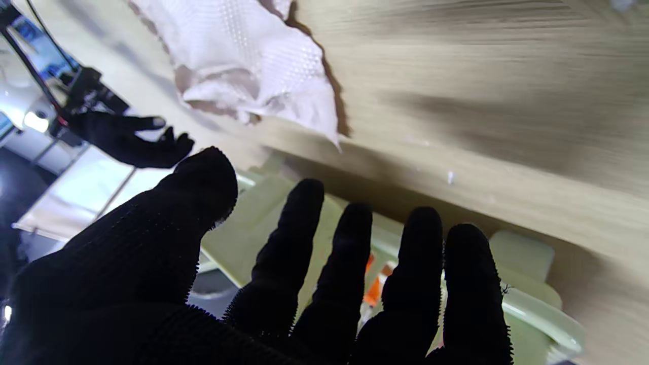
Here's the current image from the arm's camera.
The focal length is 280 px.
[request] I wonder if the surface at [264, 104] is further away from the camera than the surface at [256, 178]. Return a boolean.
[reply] false
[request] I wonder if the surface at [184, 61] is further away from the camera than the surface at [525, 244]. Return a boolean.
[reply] true
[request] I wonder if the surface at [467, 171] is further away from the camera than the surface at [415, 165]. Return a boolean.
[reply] false
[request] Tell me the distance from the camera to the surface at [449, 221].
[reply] 10.8 inches
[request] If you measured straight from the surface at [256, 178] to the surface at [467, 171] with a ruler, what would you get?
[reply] 9.7 inches
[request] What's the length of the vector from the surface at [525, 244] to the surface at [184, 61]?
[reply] 15.0 inches
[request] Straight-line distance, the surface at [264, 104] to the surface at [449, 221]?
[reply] 8.3 inches
